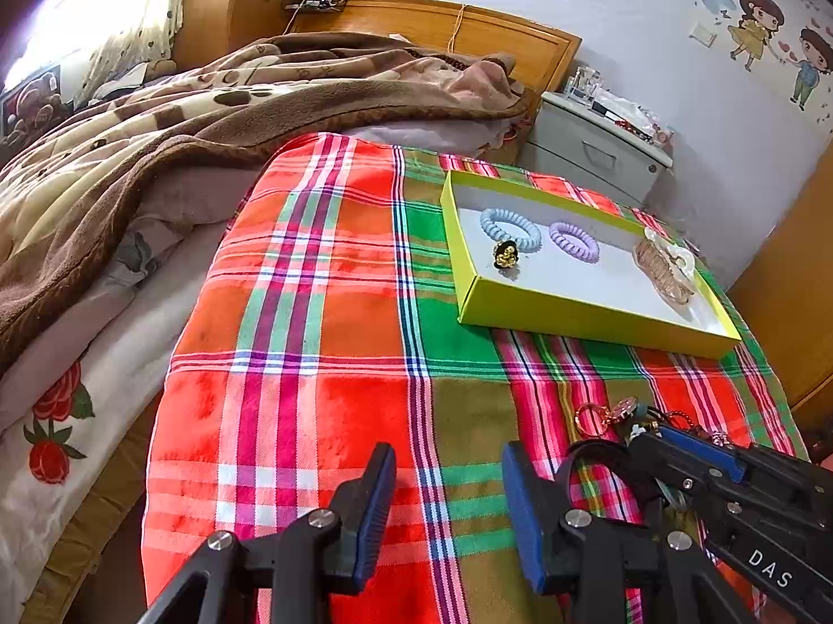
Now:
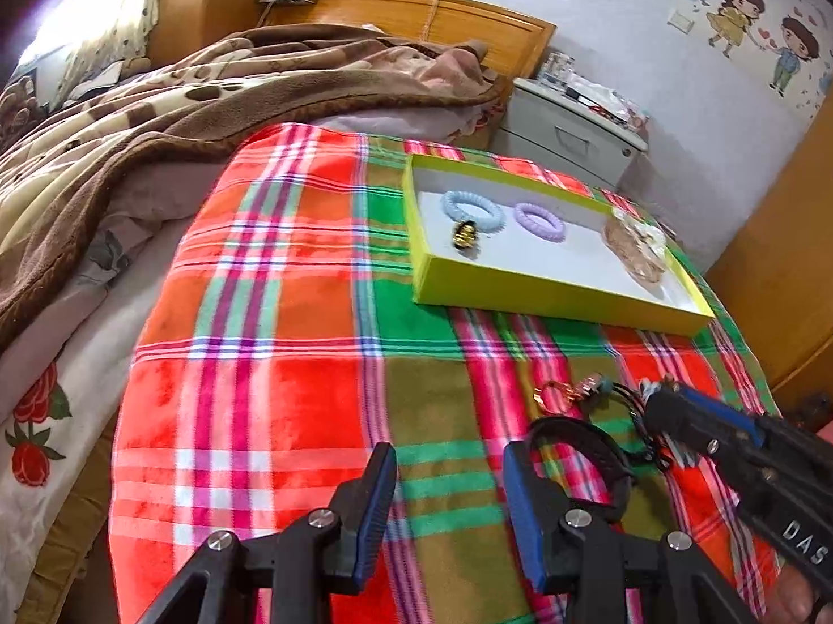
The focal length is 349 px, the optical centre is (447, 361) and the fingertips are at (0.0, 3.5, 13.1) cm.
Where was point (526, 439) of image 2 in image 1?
[566, 461]
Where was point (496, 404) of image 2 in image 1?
[539, 426]
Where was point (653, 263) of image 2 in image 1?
[683, 285]
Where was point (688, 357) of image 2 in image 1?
[715, 379]
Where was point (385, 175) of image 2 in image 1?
[423, 190]
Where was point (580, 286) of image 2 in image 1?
[614, 309]
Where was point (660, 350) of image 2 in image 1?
[689, 373]
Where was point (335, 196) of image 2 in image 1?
[374, 210]
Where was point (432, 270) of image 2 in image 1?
[477, 291]
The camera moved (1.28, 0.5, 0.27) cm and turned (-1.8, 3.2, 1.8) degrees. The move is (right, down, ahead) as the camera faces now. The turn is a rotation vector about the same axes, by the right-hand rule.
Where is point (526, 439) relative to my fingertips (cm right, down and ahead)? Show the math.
Match in image 1: (566, 461)
Lens distortion: too large to triangulate
Depth ≈ 15.2 cm
Right of the camera ≈ 3.6 cm
Down from the camera ≈ 3.5 cm
From the fingertips = (right, down, depth) − fingertips = (3.6, 3.5, 15.2) − (0.0, 3.5, 13.1) = (3.6, 0.0, 2.1) cm
Would the fingertips close on that exact spot? no
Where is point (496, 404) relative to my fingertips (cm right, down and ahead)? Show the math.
Match in image 1: (539, 426)
Lens distortion: too large to triangulate
Depth ≈ 16.9 cm
Right of the camera = (x − centre x) × depth ÷ focal length = (496 − 447) × 16.9 ÷ 349 = 2.4 cm
Down from the camera = (y − centre y) × depth ÷ focal length = (404 − 361) × 16.9 ÷ 349 = 2.1 cm
From the fingertips = (right, down, depth) − fingertips = (2.4, 2.1, 16.9) − (0.0, 3.5, 13.1) = (2.4, -1.4, 3.8) cm
Would the fingertips close on that exact spot? no
